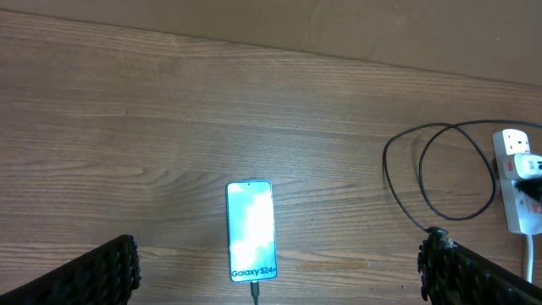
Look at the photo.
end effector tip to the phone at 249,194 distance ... 14.7 inches.
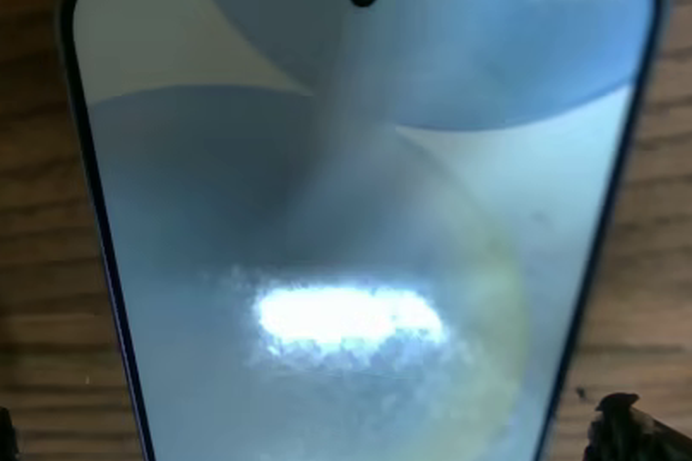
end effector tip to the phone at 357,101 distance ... 2.3 inches.
